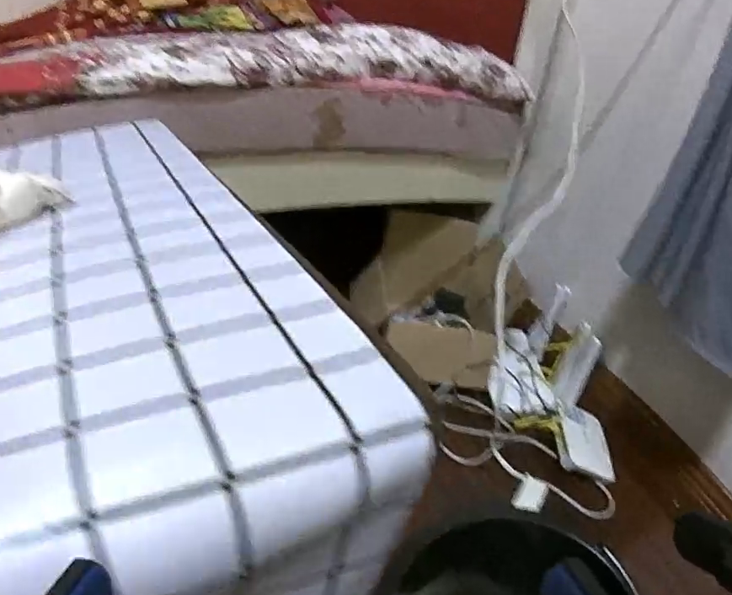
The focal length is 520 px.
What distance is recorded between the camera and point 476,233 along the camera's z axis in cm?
108.8

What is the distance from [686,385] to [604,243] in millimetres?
307

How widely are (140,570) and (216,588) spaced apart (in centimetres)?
3.4

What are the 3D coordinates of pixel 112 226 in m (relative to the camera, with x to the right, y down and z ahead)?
(-0.157, -0.051, 0.298)

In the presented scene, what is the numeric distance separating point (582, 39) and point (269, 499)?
3.429 feet

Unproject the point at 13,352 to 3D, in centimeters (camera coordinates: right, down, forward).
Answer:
(-15.2, 1.6, 18.6)

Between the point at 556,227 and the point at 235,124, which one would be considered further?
the point at 556,227

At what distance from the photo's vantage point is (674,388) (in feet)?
2.678

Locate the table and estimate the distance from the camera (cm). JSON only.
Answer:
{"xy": [137, 380], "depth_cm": 18.0}

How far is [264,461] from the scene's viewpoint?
15.9 centimetres

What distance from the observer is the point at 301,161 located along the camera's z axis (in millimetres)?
786

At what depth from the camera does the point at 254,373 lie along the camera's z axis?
0.193 m

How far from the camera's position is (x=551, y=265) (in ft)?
3.437

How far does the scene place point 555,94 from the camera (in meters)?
0.964

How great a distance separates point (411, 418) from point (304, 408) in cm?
4.0

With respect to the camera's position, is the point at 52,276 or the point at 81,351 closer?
the point at 81,351

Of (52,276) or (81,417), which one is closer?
(81,417)

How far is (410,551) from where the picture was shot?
355mm
